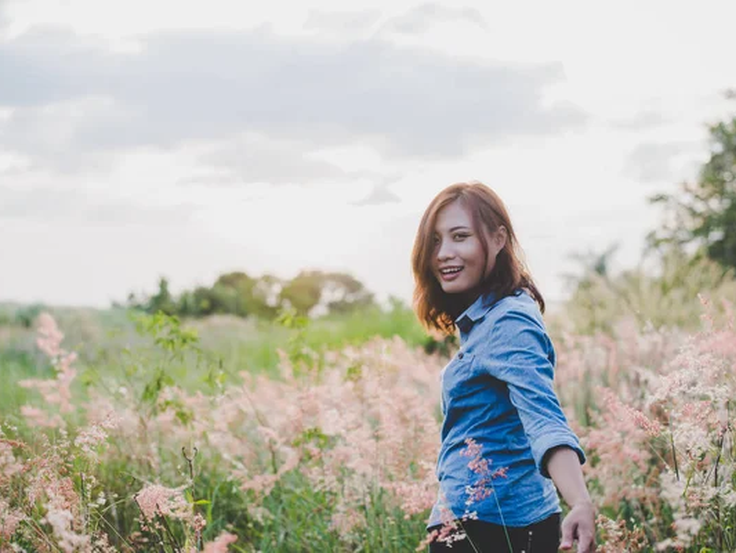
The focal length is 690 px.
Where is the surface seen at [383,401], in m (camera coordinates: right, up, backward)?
(0.09, -0.76, -4.18)

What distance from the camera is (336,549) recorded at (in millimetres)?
3710

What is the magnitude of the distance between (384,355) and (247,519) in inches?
58.8

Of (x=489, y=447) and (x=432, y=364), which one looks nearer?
(x=489, y=447)

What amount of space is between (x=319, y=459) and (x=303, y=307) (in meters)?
22.1

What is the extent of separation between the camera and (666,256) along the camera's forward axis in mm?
12593

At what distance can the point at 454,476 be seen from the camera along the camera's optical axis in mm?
2449

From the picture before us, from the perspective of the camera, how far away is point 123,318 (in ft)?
58.3

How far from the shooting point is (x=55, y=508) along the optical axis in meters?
2.34

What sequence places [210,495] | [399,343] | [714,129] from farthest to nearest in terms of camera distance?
[714,129], [399,343], [210,495]

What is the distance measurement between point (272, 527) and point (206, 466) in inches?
39.4

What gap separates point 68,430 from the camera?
4868 millimetres

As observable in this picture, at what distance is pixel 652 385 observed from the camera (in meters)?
4.14

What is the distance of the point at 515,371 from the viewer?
2167mm

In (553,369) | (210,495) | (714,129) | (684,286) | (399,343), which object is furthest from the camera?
(714,129)

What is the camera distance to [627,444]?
3.86 metres

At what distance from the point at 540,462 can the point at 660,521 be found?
7.42 ft

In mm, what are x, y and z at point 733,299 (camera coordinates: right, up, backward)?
(5699, -356, -10767)

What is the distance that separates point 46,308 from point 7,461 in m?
15.7

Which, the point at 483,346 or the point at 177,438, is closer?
the point at 483,346

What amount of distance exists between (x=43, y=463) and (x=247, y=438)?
255cm

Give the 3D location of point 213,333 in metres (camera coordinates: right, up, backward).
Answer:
(-3.53, -1.31, -15.68)
